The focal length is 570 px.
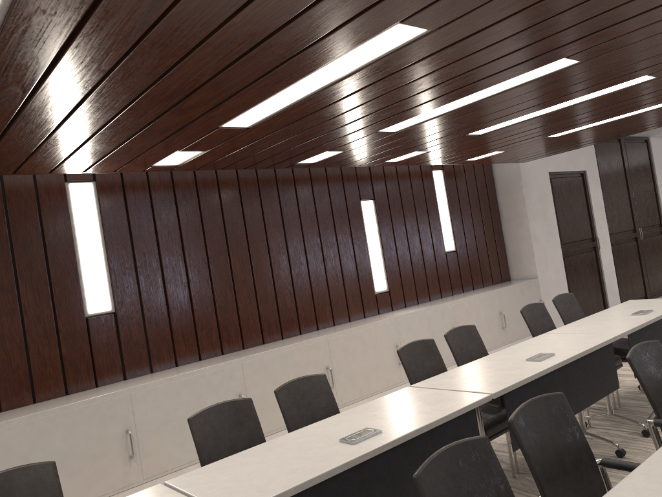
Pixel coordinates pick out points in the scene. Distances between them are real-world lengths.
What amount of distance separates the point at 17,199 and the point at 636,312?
15.8ft

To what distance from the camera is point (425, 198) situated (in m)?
7.13

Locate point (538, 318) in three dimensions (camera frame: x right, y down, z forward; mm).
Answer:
(1780, 600, 4924)

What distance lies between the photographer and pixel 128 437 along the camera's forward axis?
13.5 ft

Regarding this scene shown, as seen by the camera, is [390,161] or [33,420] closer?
[33,420]

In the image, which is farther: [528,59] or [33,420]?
[33,420]

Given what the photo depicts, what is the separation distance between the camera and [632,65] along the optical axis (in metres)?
3.51

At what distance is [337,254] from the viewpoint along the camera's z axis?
20.0 ft

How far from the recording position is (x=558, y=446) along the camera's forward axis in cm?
215

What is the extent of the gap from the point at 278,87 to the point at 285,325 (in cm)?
317

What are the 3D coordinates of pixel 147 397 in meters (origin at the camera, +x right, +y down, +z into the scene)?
(-1.36, 1.10, 4.24)

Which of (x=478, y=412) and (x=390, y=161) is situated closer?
(x=478, y=412)

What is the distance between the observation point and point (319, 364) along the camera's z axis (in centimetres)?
528

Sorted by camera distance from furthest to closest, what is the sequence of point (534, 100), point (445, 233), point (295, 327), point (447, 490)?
point (445, 233) → point (295, 327) → point (534, 100) → point (447, 490)

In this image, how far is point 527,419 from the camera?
2.12 m

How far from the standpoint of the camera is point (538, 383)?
323 centimetres

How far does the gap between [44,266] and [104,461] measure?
1487 mm

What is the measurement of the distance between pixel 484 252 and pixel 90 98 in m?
6.13

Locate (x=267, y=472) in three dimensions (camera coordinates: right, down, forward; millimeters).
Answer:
(-256, 897, 2304)

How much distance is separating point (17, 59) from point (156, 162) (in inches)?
80.9

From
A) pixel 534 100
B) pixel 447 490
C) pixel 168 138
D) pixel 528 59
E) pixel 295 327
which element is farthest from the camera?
pixel 295 327

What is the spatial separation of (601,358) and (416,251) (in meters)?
3.35

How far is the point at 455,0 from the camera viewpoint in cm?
214
